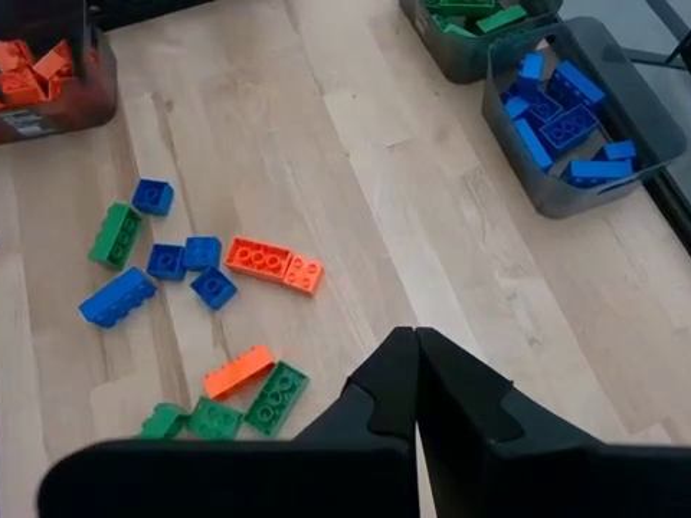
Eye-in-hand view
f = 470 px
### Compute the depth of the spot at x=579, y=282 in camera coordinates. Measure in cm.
47.2

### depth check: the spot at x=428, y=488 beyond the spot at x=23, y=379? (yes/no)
no

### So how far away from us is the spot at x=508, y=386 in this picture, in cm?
7.2

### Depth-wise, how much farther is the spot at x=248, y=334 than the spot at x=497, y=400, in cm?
41.0

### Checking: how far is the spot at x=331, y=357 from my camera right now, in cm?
46.2

